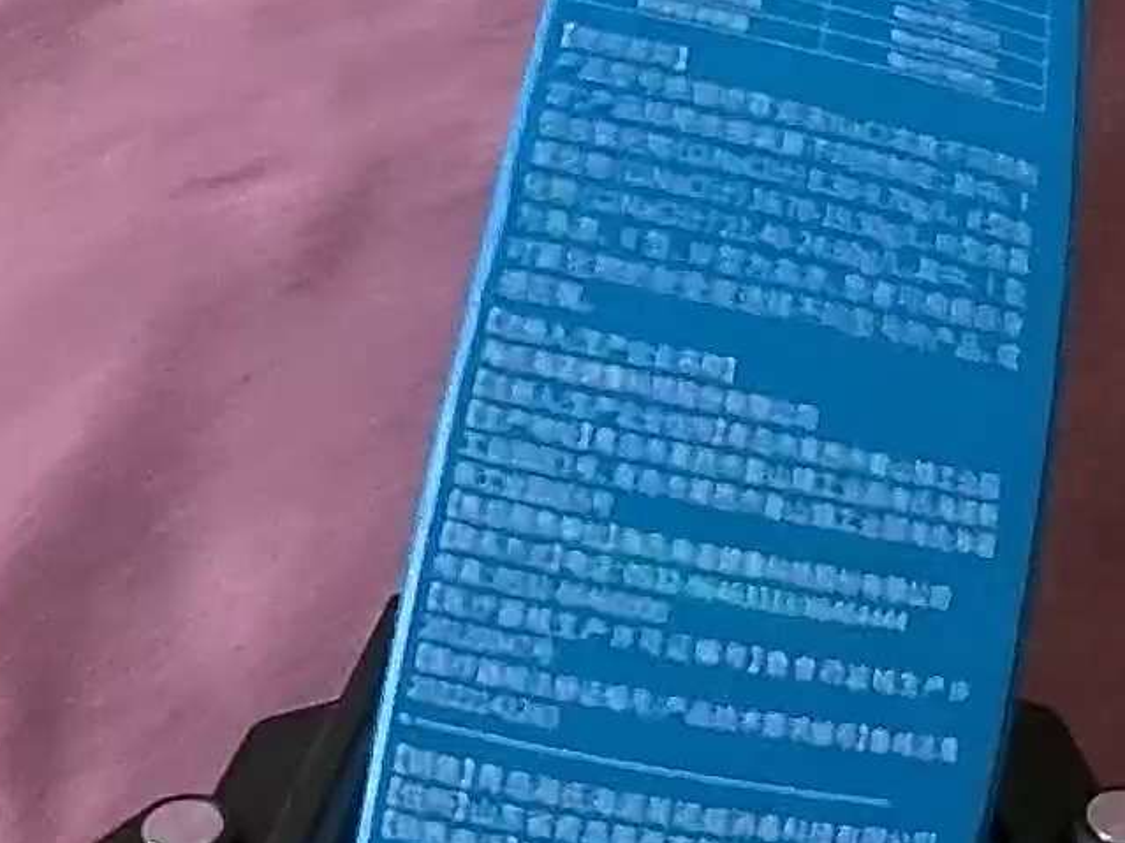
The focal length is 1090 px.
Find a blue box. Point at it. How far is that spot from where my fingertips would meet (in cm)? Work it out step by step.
Where the fingertips would meet: at (651, 633), depth: about 13.1 cm
Blue box: at (682, 768), depth: about 7.0 cm
Ahead = object depth - fingertip depth = 7.0 - 13.1 = -6.1 cm
Right of the fingertips: about 0.2 cm
Down from the fingertips: about -0.6 cm
Distance = sqrt(ahead^2 + right^2 + down^2) = sqrt((-6.1)^2 + 0.2^2 + (-0.6)^2) = 6.1 cm
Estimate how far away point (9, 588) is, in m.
0.13
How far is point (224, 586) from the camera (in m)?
0.14
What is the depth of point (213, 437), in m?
0.14
